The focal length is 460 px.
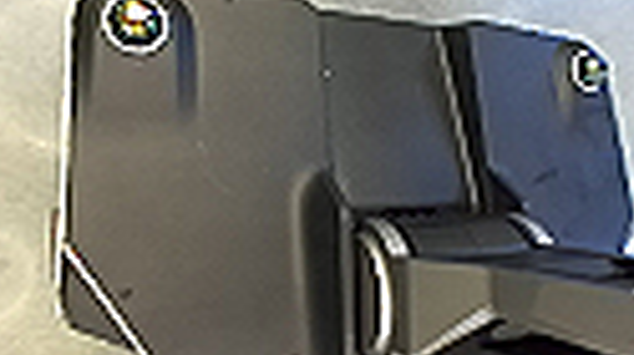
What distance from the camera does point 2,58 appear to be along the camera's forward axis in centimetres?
67.6

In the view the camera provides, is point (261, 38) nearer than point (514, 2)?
Yes

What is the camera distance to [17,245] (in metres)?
0.665

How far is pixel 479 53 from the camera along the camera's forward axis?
541 mm

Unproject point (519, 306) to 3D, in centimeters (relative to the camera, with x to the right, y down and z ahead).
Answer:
(13.8, 8.8, 30.2)

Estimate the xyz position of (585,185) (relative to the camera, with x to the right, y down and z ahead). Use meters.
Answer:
(0.342, 0.010, 0.556)

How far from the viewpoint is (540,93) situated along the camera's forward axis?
0.558 meters

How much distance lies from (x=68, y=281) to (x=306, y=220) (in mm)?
199

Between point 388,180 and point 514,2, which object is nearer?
point 388,180

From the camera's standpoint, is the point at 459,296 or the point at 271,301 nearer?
the point at 459,296

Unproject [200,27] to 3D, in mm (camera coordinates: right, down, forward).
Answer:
(-107, -140, 441)

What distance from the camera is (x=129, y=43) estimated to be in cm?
41.2

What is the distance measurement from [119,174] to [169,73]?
3.92 inches

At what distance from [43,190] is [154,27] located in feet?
1.255

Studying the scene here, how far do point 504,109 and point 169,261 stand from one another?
40.5 centimetres

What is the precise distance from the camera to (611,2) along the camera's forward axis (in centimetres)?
99.6

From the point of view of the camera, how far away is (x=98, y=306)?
1.342 feet

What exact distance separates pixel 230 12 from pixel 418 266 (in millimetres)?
297

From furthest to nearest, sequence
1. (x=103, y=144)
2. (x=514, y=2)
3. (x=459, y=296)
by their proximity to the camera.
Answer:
(x=514, y=2)
(x=103, y=144)
(x=459, y=296)

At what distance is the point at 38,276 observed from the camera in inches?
26.26

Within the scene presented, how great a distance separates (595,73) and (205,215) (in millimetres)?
519

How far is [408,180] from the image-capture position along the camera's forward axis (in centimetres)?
51.6

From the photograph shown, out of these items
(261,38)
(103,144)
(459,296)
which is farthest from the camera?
(261,38)
